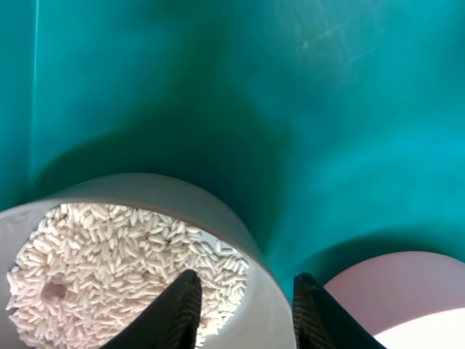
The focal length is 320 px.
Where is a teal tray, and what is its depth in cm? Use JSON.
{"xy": [331, 108], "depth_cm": 12.3}
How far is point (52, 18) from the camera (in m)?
0.108
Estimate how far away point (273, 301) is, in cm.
12.2
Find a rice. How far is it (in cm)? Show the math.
Position in the image: (104, 255)
Endpoints: (7, 276), (246, 276)
Apparent size = 246 - 7 = 239 px
Actual size ~ 9.2 cm
Distance = focal length * actual size / apparent size = 320 * 9.2 / 239 = 12.3 cm
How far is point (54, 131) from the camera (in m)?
0.123
